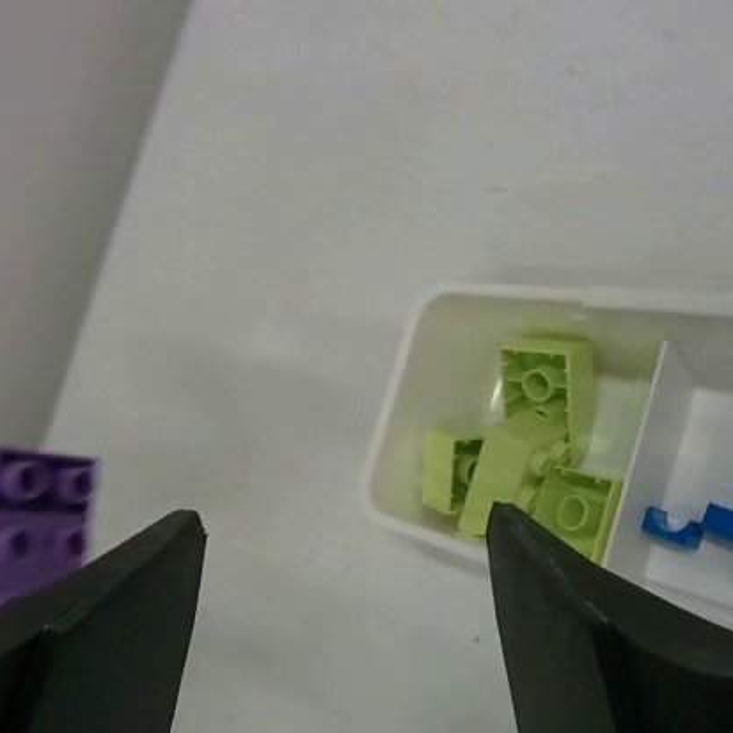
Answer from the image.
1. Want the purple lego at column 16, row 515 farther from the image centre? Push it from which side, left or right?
right
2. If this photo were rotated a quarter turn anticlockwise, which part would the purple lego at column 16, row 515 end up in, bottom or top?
bottom
